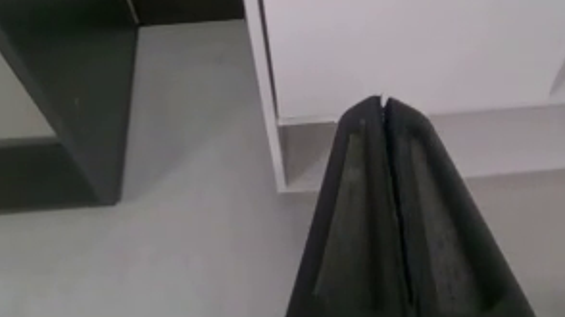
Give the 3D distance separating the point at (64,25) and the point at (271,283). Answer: I get 28.7cm.
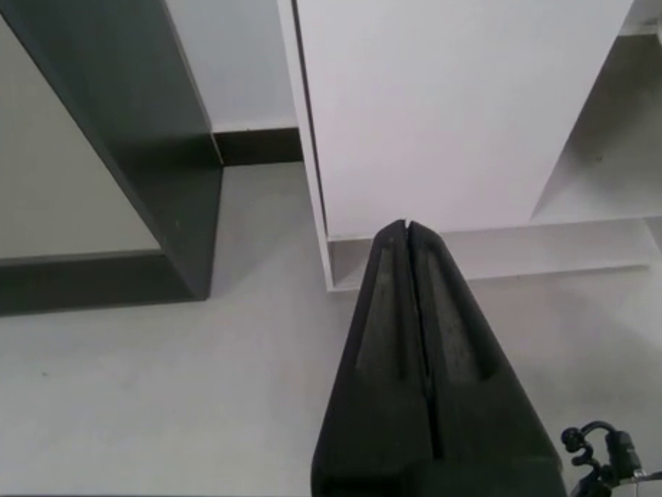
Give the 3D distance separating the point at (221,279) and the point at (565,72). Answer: I get 48.4cm.
